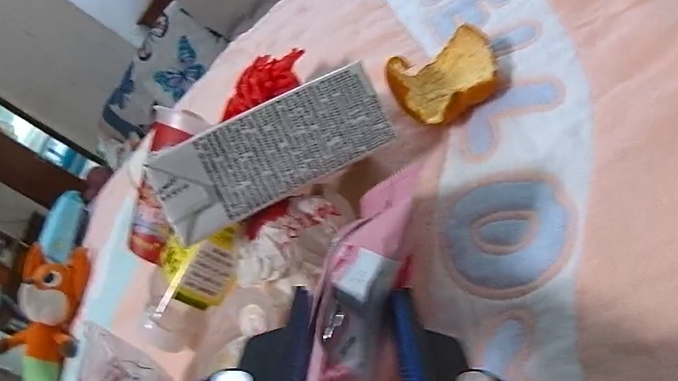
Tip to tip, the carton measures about 4.3 inches.
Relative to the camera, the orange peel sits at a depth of 8.3 inches.
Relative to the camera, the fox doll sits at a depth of 20.8 inches.
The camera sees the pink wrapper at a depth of 4.6 inches.
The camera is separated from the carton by 7.1 inches.
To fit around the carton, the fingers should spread 1.7 inches.
